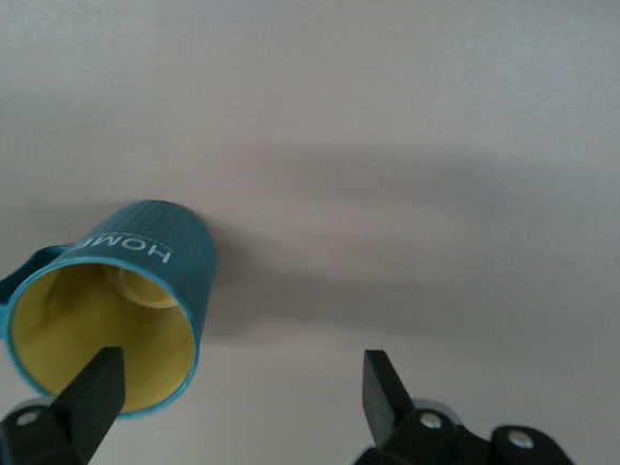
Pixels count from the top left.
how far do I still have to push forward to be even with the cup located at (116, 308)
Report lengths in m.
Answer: roughly 0.097 metres
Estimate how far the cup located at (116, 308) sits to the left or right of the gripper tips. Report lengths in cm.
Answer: 8.8 centimetres to the left
